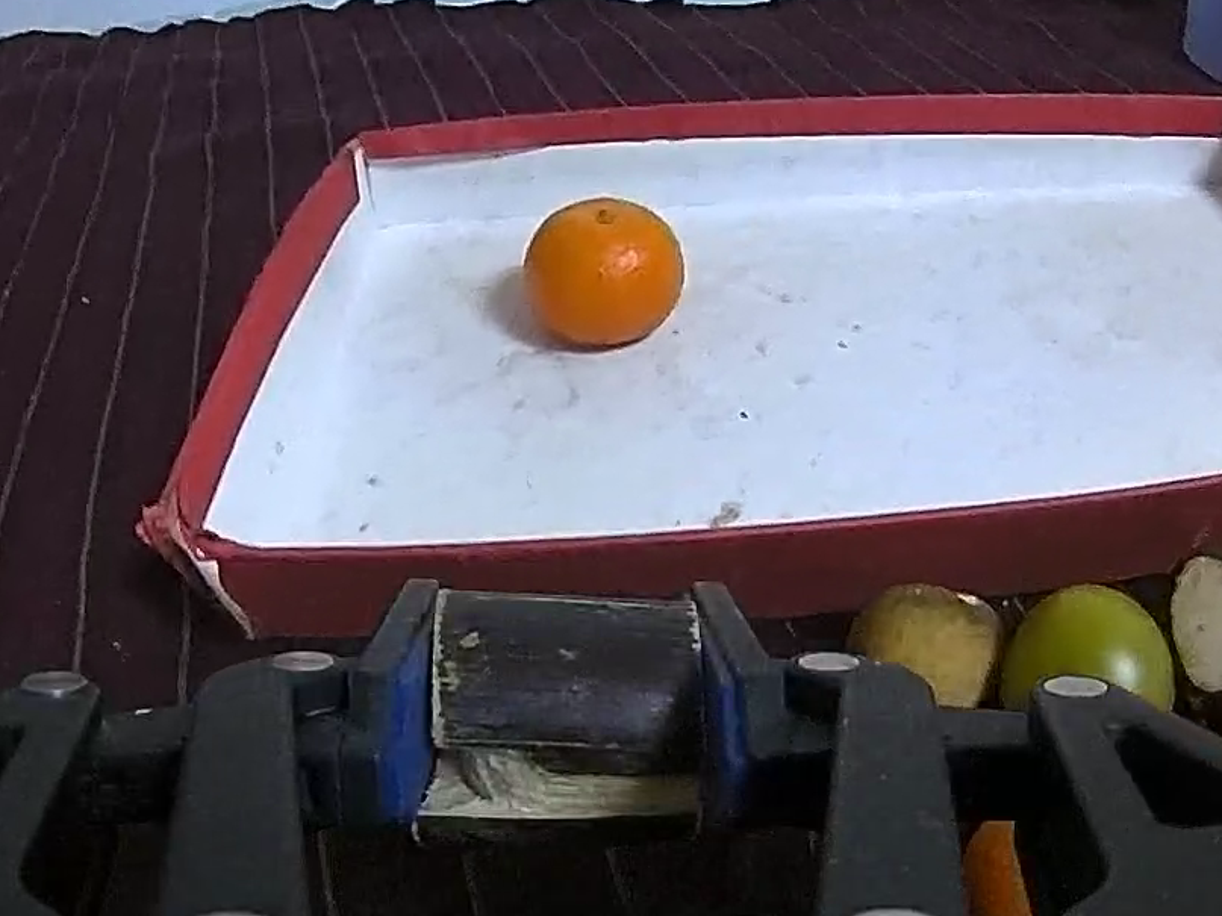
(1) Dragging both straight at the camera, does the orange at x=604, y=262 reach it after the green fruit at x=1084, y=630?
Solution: Yes.
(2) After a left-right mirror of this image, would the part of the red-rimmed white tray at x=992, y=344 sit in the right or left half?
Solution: Left.
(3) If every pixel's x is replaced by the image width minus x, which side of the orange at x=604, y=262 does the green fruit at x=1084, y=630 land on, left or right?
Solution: Left.
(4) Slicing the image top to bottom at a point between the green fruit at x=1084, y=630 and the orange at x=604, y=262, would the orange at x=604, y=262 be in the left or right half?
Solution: Left.
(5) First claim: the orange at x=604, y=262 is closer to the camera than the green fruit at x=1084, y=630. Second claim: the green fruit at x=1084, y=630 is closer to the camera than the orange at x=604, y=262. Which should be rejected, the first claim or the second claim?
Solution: The first claim.
